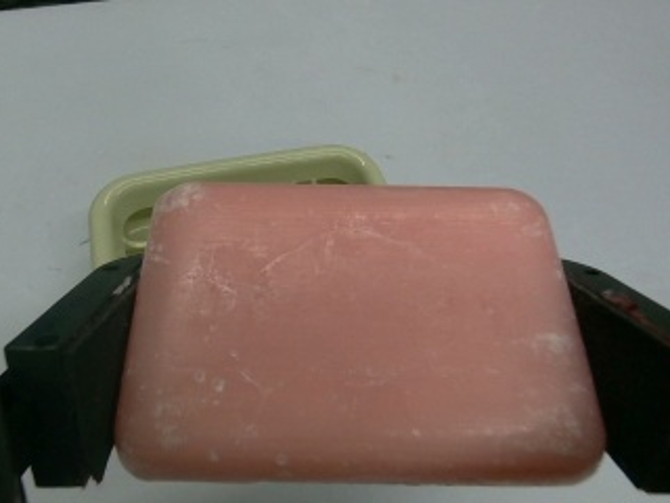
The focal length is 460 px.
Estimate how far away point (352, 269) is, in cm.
7.7
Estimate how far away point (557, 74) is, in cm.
30.7
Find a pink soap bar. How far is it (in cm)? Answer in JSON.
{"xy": [356, 346], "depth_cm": 7.1}
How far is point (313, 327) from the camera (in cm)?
7.3
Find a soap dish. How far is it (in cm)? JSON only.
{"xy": [336, 164], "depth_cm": 20.5}
